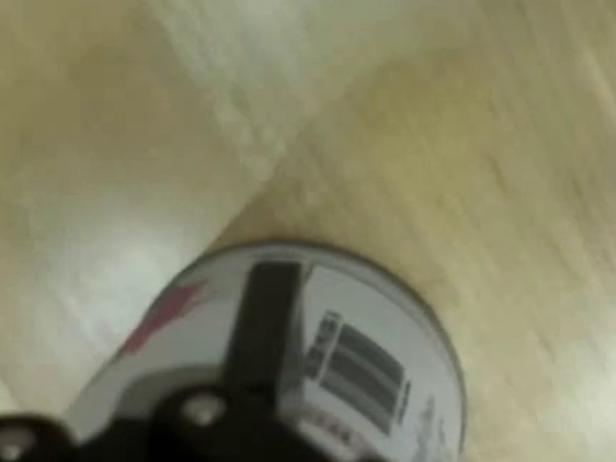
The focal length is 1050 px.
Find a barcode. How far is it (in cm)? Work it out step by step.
Location: (365, 375)
Opposite edges: (330, 351), (401, 405)
Span in the image = √((401 - 330)² + (405 - 351)²) = 89 px
Actual span ≈ 1.6 cm
Depth = focal length × actual span / span in the image = 1050 × 1.6 / 89 = 18.9 cm
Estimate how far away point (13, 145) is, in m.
0.222
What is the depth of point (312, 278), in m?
0.204
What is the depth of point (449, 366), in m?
0.214
